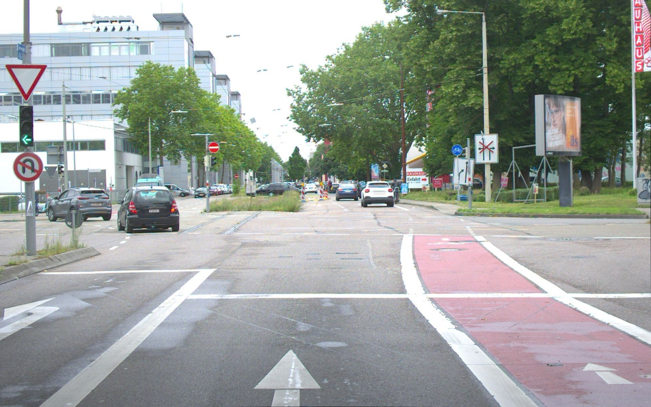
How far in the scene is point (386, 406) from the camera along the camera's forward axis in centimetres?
824

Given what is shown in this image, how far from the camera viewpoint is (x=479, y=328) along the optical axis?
12427mm

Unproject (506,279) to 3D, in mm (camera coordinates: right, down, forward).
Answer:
(2873, 1255, 18226)

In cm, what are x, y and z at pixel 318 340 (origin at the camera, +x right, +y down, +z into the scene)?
(-5, 140, 1159)

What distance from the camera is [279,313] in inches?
550

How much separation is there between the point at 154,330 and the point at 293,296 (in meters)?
3.71

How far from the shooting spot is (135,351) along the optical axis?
10.9 m

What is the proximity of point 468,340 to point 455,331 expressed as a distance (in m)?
0.67

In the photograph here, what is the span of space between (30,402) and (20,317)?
18.6 ft

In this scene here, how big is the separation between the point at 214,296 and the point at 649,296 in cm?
587

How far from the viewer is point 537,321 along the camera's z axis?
513 inches

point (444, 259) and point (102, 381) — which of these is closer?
point (102, 381)

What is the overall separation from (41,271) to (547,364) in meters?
12.2

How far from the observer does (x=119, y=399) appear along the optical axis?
8540 mm

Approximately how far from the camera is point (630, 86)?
76136mm

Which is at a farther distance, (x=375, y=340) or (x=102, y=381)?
(x=375, y=340)

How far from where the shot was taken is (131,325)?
13.1m

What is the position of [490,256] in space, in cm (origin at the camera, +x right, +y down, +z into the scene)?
(343, 117, 2384)

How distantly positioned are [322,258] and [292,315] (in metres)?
10.4

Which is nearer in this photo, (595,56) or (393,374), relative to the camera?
(393,374)

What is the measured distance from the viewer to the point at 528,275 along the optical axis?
751 inches

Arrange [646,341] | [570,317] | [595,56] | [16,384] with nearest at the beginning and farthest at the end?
1. [16,384]
2. [646,341]
3. [570,317]
4. [595,56]

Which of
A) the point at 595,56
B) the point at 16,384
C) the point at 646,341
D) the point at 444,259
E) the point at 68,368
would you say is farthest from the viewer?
the point at 595,56
